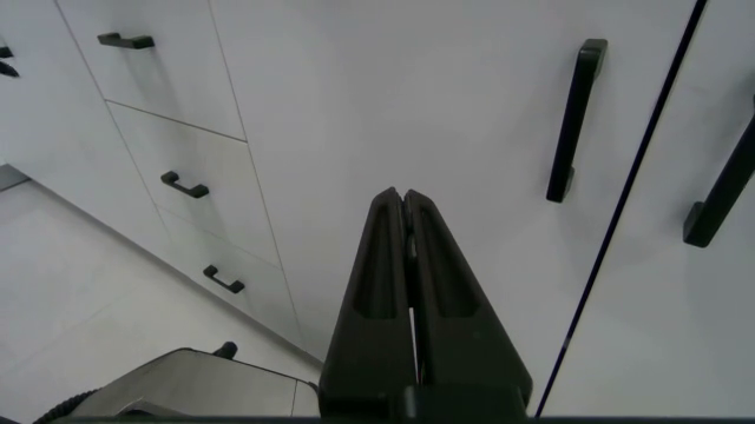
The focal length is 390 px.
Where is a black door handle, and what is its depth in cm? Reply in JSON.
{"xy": [591, 54], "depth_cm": 20.1}
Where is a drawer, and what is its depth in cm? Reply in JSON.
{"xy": [208, 158], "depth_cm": 54.7}
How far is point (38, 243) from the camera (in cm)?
117.8
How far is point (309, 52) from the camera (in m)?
0.337
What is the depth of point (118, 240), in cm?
113.6
